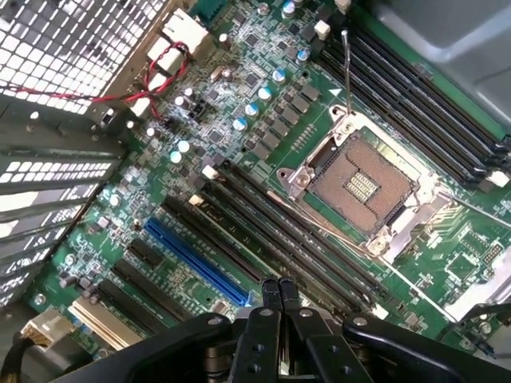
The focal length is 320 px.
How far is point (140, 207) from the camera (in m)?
0.230
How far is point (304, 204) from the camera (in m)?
0.221
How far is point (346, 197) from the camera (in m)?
0.217
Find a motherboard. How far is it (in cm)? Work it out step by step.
Pixel: (268, 171)
Edge pixels: (112, 179), (504, 173)
Apparent span = √((504 − 112)² + (179 − 173)²) = 392 px
True span ≈ 26.4 cm
Distance from the camera = focal length × true span ÷ apparent span = 320 × 26.4 ÷ 392 = 21.6 cm
